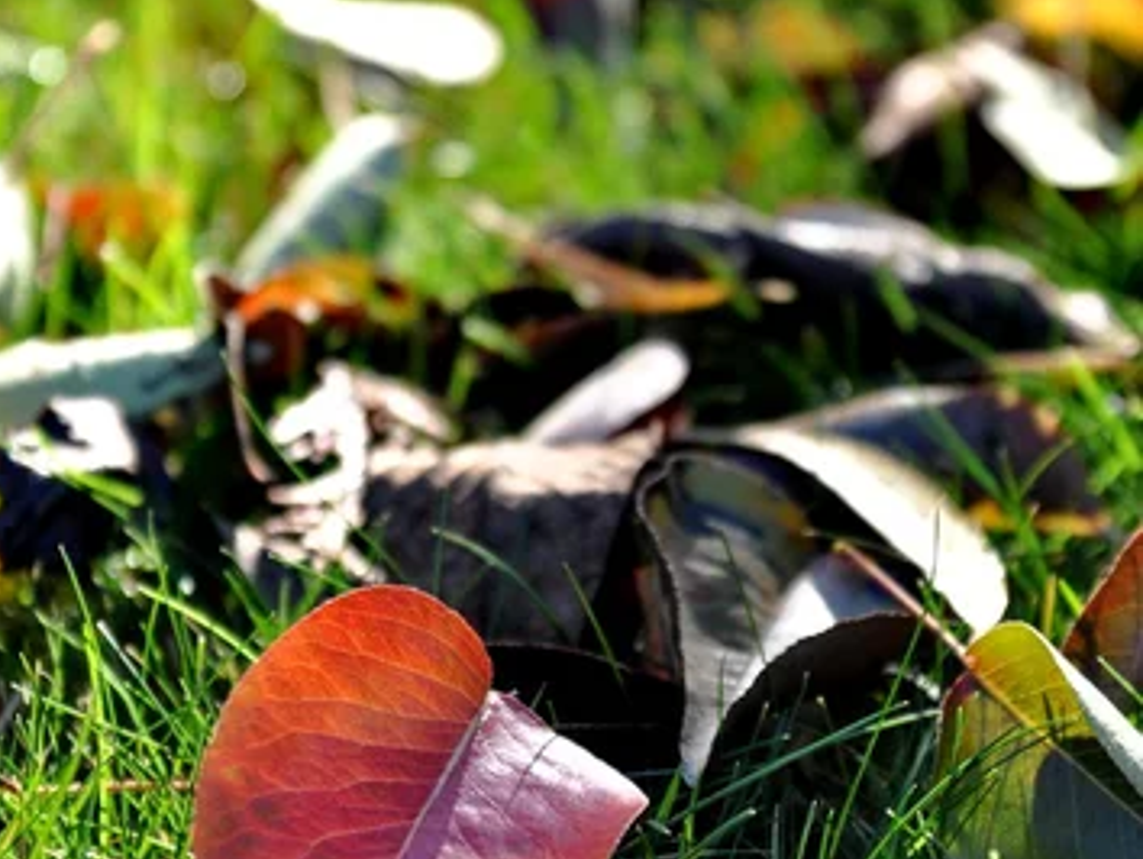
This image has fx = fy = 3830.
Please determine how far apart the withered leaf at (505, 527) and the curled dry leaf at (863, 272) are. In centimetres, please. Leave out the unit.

10.9

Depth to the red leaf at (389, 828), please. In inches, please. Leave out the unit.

19.8

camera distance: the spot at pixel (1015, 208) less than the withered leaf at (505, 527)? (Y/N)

N.

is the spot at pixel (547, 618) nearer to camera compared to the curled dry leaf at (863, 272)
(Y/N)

Y.

